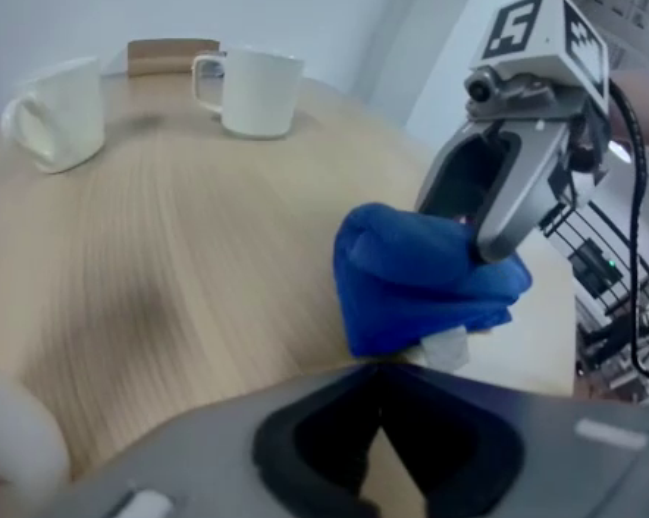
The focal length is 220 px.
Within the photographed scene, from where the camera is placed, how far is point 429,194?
0.15 meters

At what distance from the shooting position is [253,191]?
18.2cm

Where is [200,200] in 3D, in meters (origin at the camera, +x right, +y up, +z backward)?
(-0.096, 0.044, -0.161)

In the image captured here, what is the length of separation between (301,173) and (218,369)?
0.610 feet

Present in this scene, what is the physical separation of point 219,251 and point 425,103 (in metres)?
1.00

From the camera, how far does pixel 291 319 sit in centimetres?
11.9

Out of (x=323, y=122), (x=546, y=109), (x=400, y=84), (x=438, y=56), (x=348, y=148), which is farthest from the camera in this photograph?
(x=400, y=84)

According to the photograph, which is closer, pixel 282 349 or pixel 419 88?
pixel 282 349

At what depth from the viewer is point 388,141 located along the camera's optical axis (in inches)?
14.62

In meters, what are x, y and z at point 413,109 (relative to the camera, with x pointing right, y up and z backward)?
(0.341, 0.618, -0.744)

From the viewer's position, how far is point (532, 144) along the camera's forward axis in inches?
3.11

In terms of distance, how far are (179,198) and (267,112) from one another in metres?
0.15

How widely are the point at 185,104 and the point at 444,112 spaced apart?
41.21 inches

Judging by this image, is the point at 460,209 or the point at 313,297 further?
the point at 460,209

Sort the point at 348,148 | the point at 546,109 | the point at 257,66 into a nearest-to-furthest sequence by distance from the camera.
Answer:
the point at 546,109 < the point at 257,66 < the point at 348,148

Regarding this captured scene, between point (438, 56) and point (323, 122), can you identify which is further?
point (438, 56)

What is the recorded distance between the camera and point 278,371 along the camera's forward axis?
100 mm

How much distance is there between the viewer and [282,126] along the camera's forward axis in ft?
0.83

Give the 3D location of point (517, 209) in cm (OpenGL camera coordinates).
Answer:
(9.1, 2.4, -7.9)

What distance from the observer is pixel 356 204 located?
0.20 meters

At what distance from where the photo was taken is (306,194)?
19.7 centimetres

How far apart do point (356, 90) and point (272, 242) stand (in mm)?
1001

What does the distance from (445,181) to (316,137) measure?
0.21 meters
